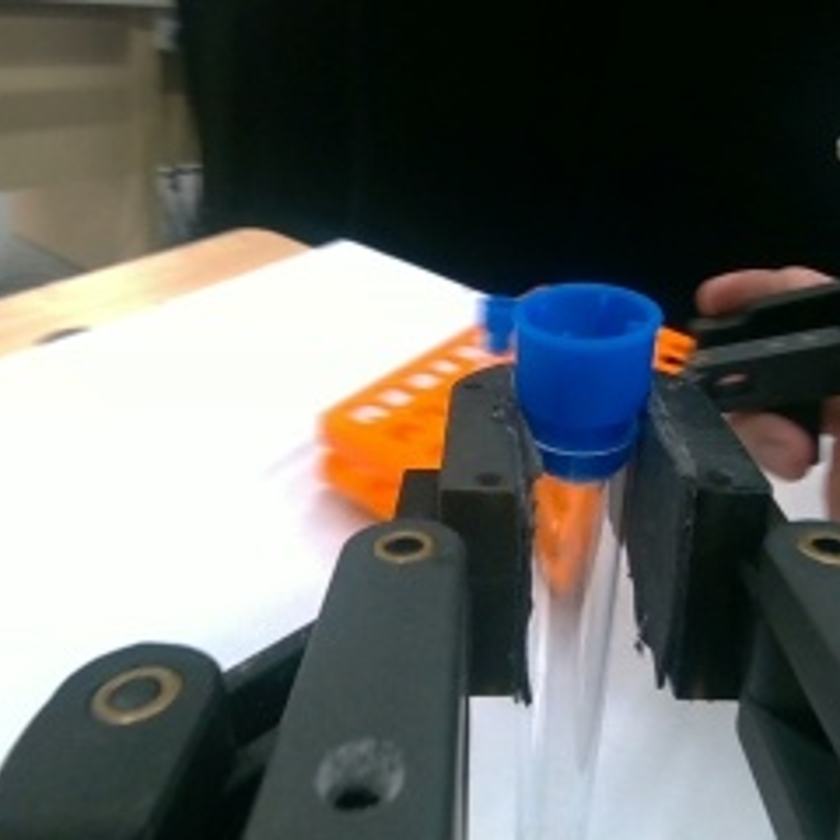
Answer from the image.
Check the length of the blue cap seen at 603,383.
2.5 cm

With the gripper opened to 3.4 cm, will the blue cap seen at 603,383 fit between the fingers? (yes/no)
Yes

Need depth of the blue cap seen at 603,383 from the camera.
9.3 cm

